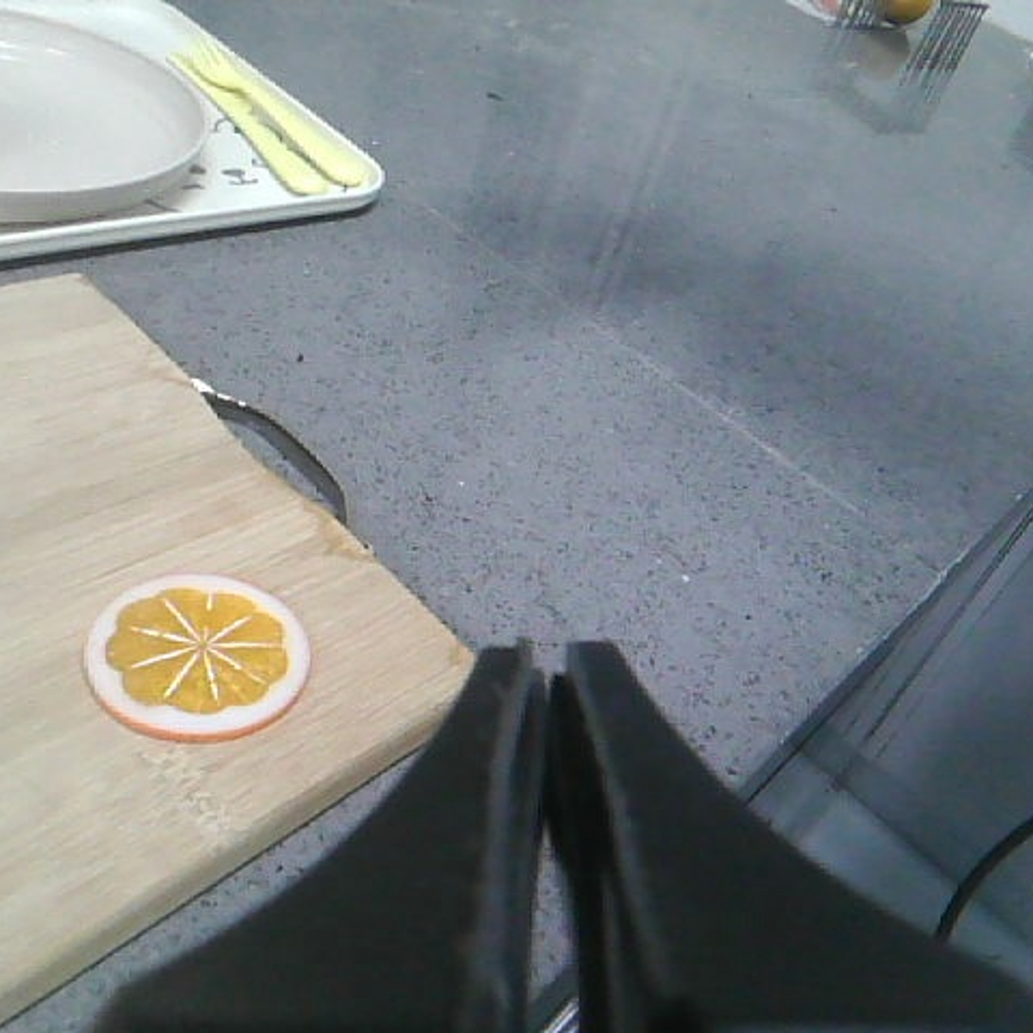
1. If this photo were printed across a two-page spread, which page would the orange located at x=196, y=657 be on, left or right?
left
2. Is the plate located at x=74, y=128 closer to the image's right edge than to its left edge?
no
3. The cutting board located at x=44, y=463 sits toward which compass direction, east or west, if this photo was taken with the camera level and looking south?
east
